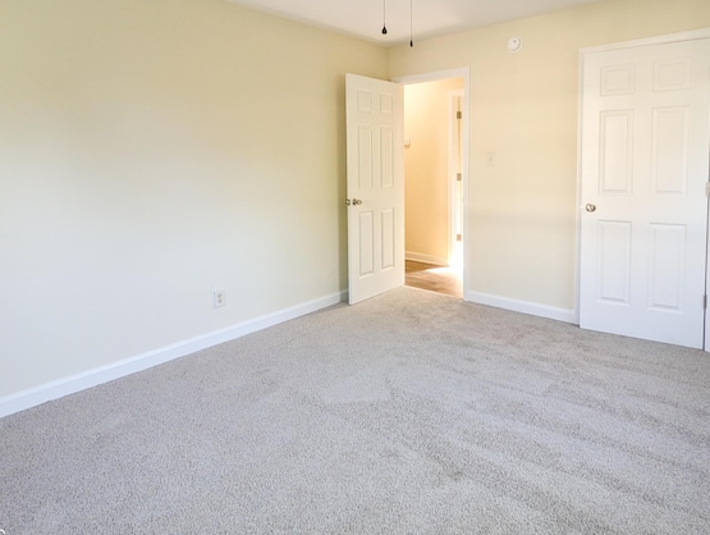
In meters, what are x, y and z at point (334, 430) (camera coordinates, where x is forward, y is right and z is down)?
(2.42, -0.10, 0.78)

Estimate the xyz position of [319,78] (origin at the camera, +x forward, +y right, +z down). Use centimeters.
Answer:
(418, -30, -159)

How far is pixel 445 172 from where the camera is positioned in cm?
601

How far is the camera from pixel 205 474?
2121 mm

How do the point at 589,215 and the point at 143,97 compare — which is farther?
the point at 589,215

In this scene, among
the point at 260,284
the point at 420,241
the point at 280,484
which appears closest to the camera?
the point at 280,484

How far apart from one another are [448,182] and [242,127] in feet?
10.1

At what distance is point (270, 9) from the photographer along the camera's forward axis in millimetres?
3610

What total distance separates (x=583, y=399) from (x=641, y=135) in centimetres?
191

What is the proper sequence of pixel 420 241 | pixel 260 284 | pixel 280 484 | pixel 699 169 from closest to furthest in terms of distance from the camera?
pixel 280 484, pixel 699 169, pixel 260 284, pixel 420 241

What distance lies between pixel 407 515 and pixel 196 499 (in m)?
0.81

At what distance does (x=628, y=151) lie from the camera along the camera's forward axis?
11.2ft

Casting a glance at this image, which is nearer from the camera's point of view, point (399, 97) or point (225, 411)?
point (225, 411)

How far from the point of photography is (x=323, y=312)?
14.2 ft

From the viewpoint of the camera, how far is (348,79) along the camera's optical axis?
4.25 m

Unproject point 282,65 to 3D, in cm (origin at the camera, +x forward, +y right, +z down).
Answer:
(386, -56, -156)

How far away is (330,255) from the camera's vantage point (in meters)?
4.51

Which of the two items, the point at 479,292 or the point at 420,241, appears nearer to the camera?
the point at 479,292

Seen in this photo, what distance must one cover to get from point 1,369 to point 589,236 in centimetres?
382

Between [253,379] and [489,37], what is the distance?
3.28 meters

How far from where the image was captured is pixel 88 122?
2838 mm

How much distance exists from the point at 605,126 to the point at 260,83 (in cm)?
254

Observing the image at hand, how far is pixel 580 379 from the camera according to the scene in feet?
9.54
